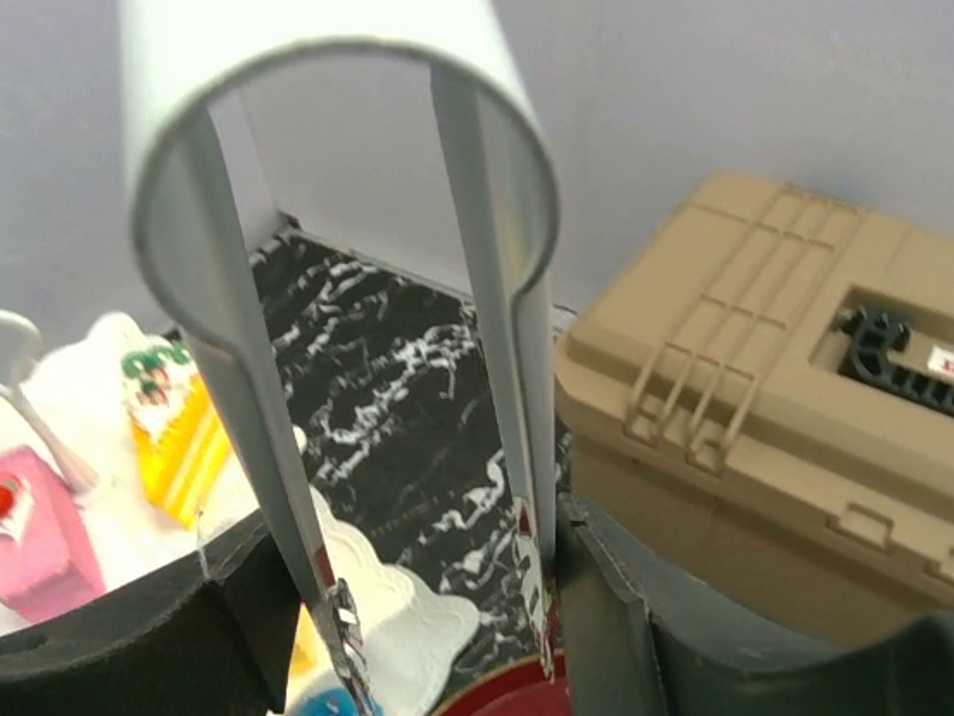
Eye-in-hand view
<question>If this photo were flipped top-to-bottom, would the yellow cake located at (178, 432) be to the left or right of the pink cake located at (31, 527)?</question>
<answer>Right</answer>
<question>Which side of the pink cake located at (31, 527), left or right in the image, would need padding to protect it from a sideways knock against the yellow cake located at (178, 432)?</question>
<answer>Right</answer>
